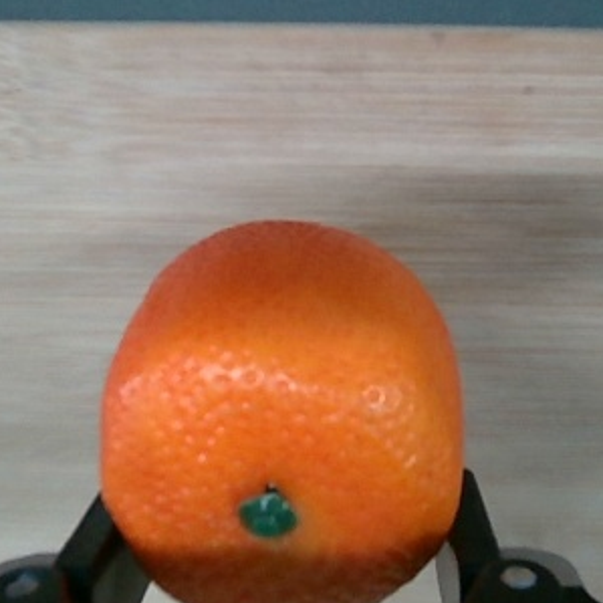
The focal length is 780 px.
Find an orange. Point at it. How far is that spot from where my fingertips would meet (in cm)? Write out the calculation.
Where the fingertips would meet: pixel (293, 542), depth ≈ 16.4 cm
Orange: pixel (281, 428), depth ≈ 11.7 cm
Forward = object depth - fingertip depth = 11.7 - 16.4 = -4.7 cm
Right of the fingertips ≈ 0.1 cm
Down from the fingertips ≈ -3.5 cm
Total distance = √(forward² + right² + down²) = √((-4.7)² + 0.1² + (-3.5)²) = 5.9 cm
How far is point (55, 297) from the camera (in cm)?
22.0
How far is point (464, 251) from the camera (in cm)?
21.2
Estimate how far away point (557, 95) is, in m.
0.199
